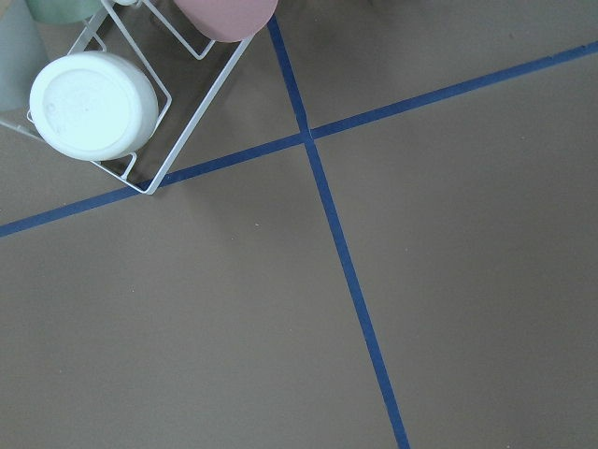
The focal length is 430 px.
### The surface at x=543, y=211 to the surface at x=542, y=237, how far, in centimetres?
2.3 centimetres

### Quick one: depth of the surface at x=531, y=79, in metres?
0.396 metres

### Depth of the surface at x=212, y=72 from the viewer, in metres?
0.399 metres

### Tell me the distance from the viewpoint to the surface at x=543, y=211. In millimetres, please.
393 millimetres

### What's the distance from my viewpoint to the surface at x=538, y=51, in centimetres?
39.7 centimetres

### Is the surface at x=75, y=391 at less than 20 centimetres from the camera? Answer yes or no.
No

